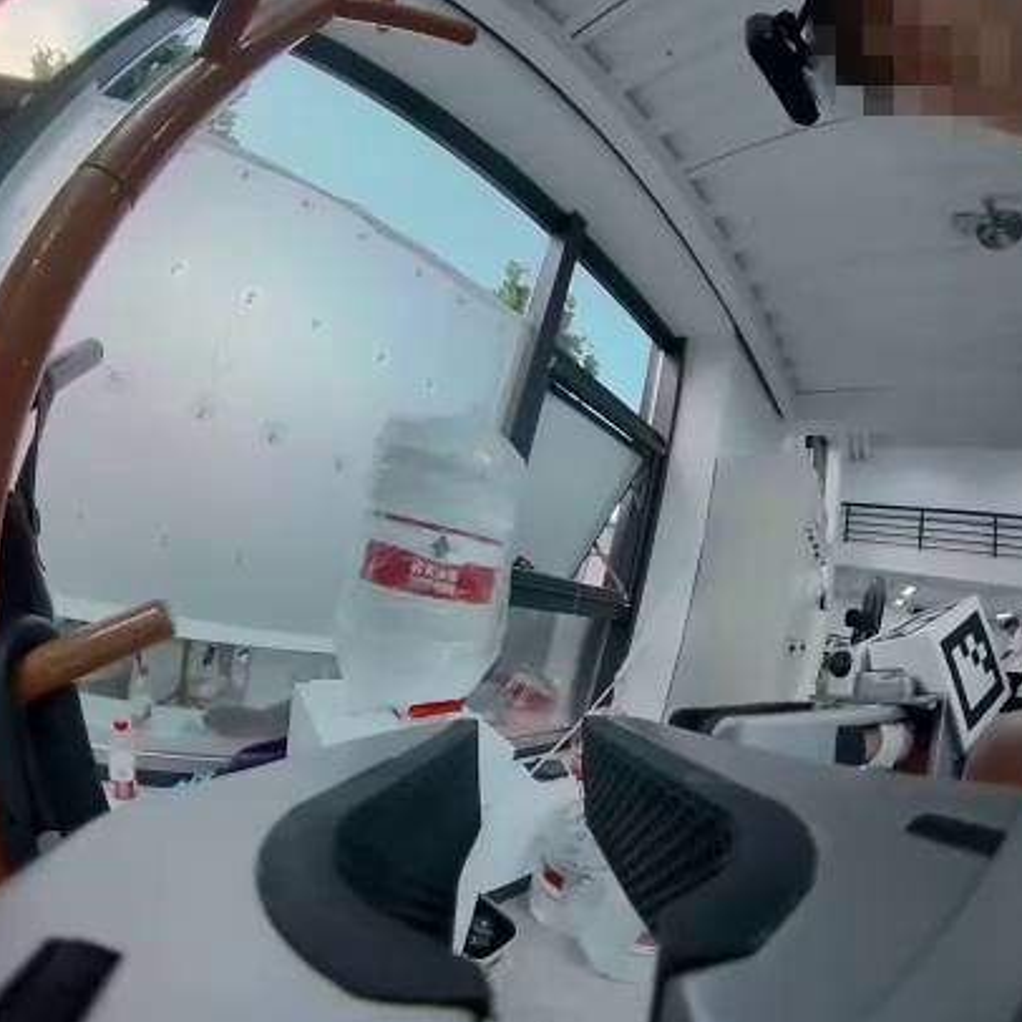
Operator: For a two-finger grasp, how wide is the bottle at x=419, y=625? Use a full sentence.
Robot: The physical width of the bottle at x=419, y=625 comes out to 21.7 cm.
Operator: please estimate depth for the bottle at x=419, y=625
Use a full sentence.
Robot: Relative to the camera, the bottle at x=419, y=625 sits at a depth of 50.1 cm.
